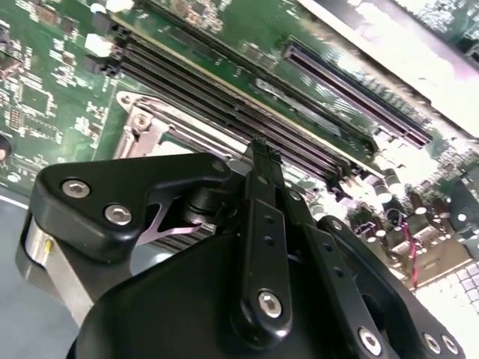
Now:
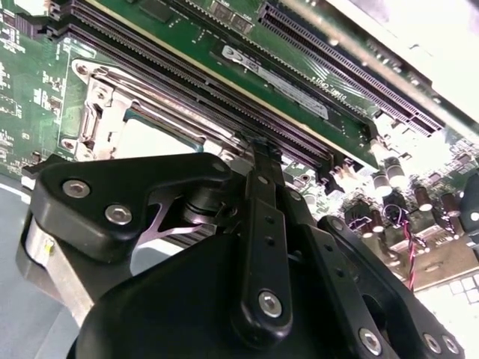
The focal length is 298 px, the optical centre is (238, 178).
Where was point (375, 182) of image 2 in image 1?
[376, 191]
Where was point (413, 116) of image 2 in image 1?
[407, 132]
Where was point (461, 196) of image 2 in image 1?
[448, 201]
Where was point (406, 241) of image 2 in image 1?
[406, 242]
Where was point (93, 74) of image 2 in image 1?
[135, 103]
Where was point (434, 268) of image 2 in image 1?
[432, 265]
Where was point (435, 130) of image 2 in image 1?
[424, 143]
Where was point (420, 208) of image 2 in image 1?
[416, 211]
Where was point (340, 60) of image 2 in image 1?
[349, 89]
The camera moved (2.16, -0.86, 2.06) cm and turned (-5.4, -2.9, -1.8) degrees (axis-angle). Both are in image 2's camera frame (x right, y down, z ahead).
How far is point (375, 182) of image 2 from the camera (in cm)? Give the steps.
Match in image 1: (376, 191)
Lens distortion: small
Corrected for the turn = (376, 191) rotated by (5.4, 2.9, 1.8) degrees = (395, 168)
Parallax in x = 395 - 375 = 20 px
Pixels from centre = 395 - 238 = 157 px
Depth = (focal length * move right - pixels from centre * move ahead) / parallax = (298 * 2.16 - 157 * 2.06) / 20 = (643.68 - 323.42) / 20 = 320.26 / 20 = 16.0 cm
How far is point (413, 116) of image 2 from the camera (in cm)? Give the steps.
Match in image 1: (407, 132)
Lens distortion: small
Corrected for the turn = (407, 132) rotated by (5.4, 2.9, 1.8) degrees = (433, 107)
Parallax in x = 433 - 413 = 20 px
Pixels from centre = 433 - 238 = 195 px
Depth = (focal length * move right - pixels from centre * move ahead) / parallax = (298 * 2.16 - 195 * 2.06) / 20 = (643.68 - 401.7) / 20 = 241.98 / 20 = 12.1 cm
